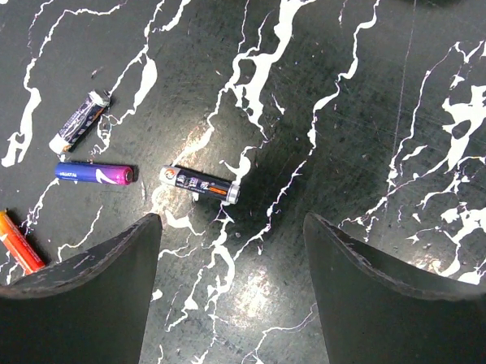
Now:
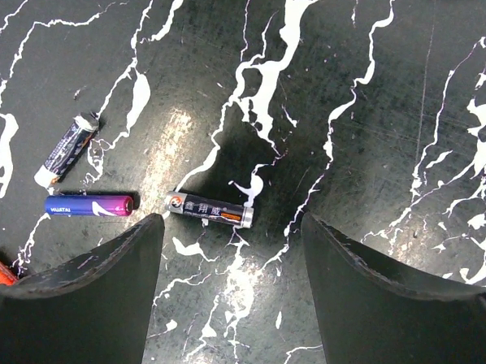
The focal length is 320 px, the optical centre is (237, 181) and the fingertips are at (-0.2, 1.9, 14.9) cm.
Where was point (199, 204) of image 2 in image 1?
[190, 178]
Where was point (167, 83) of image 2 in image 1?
[172, 68]
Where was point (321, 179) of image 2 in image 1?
[304, 164]
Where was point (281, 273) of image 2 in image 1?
[262, 252]
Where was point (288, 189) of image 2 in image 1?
[273, 171]
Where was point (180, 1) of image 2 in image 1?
out of view
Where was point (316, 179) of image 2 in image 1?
[299, 164]
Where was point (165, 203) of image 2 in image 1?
[160, 175]
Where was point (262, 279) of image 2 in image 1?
[243, 256]
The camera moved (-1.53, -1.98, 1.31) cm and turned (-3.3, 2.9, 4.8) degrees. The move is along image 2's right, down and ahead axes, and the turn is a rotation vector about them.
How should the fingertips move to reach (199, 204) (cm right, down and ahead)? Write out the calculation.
In image 1: (190, 178)
Lens distortion: small
Corrected for the turn = (190, 178) rotated by (3.3, -2.9, -4.8) degrees = (172, 164)
Disparity in y = 164 - 204 = -40 px
Pixels from centre = 164 - 181 = -17 px
Depth = (focal length * move down - pixels from centre * move ahead) / disparity = (320 * (-1.98) - (-17) * 1.31) / (-40) = (-633.6 - (-22.27)) / (-40) = -611.33 / (-40) = 15.3 cm
Right of the camera = (x - centre x) * depth / focal length = (199 - 237) * 15.3 / 320 = -1.8 cm
Down from the camera = (y - centre y) * depth / focal length = (204 - 181) * 15.3 / 320 = 1.1 cm
From the fingertips = (right, down, depth) - fingertips = (-1.8, 1.1, 15.3) - (-0.2, 1.9, 14.9) = (-1.6, -0.8, 0.4) cm
Between the fingers? maybe
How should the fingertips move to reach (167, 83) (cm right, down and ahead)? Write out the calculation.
In image 1: (172, 68)
Lens distortion: small
Corrected for the turn = (172, 68) rotated by (3.3, -2.9, -4.8) degrees = (143, 52)
Disparity in y = 52 - 83 = -31 px
Pixels from centre = 52 - 181 = -129 px
Depth = (focal length * move down - pixels from centre * move ahead) / disparity = (320 * (-1.98) - (-129) * 1.31) / (-31) = (-633.6 - (-168.99)) / (-31) = -464.61 / (-31) = 15.0 cm
Right of the camera = (x - centre x) * depth / focal length = (167 - 237) * 15.0 / 320 = -3.3 cm
Down from the camera = (y - centre y) * depth / focal length = (83 - 181) * 15.0 / 320 = -4.6 cm
From the fingertips = (right, down, depth) - fingertips = (-3.3, -4.6, 15.0) - (-0.2, 1.9, 14.9) = (-3.1, -6.5, 0.1) cm
Between the fingers? no
